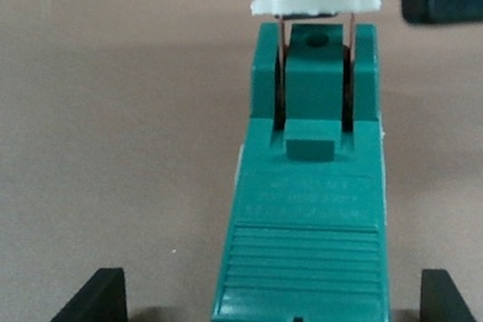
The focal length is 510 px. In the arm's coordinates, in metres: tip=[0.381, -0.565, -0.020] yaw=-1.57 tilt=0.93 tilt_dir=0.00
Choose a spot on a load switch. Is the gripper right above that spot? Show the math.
Load switch: pixel (308, 221)
Where the gripper would land: (273, 300)
Error right in the picture: about 0.012 m
Error up in the picture: about 0.001 m
Picture right, in the arm's axes = (cos(yaw), sin(yaw)) = (cos(-1.57), sin(-1.57)) = (0.001, -1.000)
Picture up, in the arm's axes = (-sin(yaw), cos(yaw)) = (1.000, 0.001)
Move = error right * picture right + error up * picture up = 0.012 * (0.001, -1.000) + 0.001 * (1.000, 0.001) = (0.001, -0.012) m
Goal = tip + move = (0.381, -0.565) + (0.001, -0.012) = (0.382, -0.577) m
Distance to move = sqrt(0.001^2 + (-0.012)^2) = 0.012 m
Lined up (within 0.02 m)? 0.012 < 0.02, so yes
